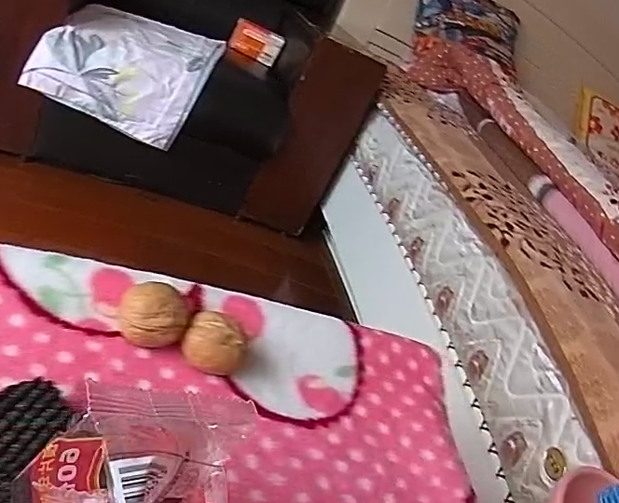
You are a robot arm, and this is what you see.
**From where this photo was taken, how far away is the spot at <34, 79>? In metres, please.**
Roughly 1.17 m from the viewpoint.

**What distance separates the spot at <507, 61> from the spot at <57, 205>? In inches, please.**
My estimate is 59 in.

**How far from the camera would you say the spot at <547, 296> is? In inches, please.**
It's about 31 in away.

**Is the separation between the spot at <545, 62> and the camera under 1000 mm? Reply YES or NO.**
NO

